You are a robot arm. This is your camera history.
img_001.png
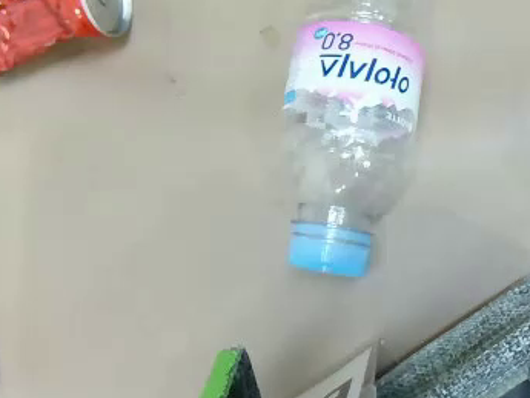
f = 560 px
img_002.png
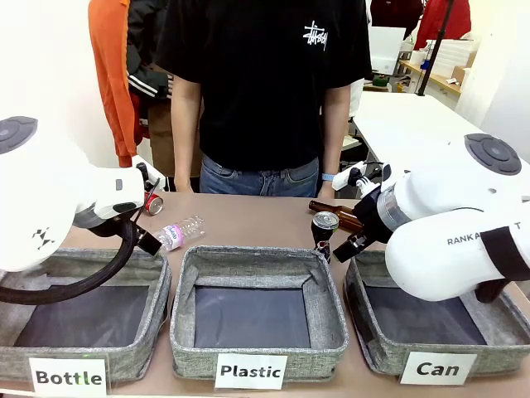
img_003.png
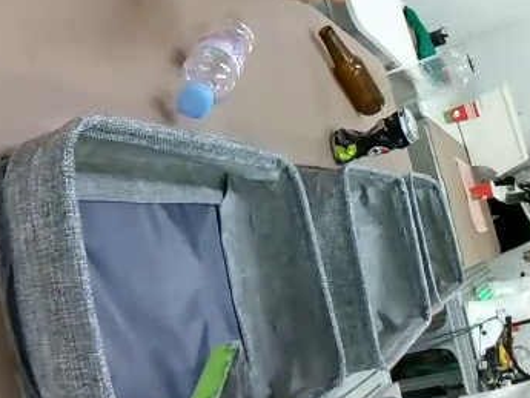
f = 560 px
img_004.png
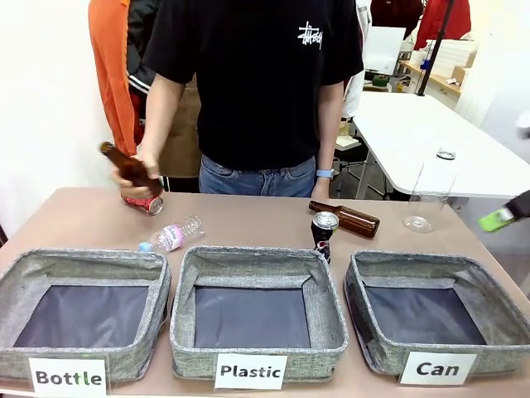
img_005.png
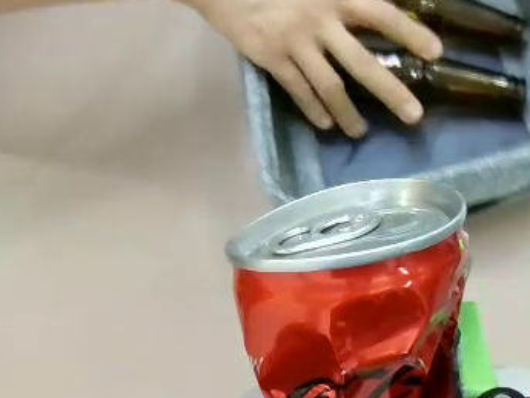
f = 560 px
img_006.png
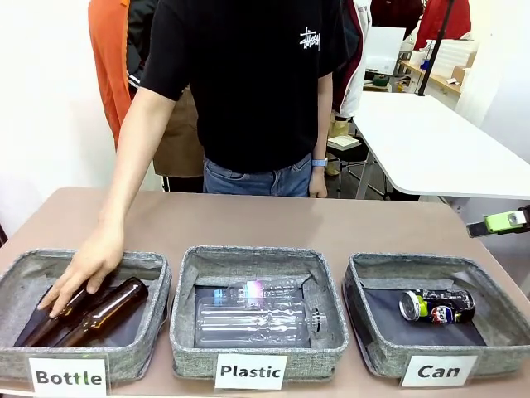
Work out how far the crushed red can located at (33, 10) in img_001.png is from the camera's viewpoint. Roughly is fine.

278 mm

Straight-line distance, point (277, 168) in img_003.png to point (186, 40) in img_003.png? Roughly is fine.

182 mm

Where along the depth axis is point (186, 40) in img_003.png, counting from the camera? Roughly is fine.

577 mm

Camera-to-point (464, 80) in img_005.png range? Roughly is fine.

382 mm

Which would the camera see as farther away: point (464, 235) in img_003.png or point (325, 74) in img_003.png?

point (464, 235) in img_003.png

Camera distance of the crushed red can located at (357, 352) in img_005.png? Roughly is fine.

103 mm

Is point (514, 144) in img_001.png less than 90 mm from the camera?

no

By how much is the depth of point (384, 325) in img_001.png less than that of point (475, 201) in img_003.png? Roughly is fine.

2236 mm

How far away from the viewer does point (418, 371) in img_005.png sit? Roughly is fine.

104 mm

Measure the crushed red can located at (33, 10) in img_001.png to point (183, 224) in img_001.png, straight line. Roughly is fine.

145 mm

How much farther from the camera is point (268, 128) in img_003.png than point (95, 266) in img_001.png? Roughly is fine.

390 mm

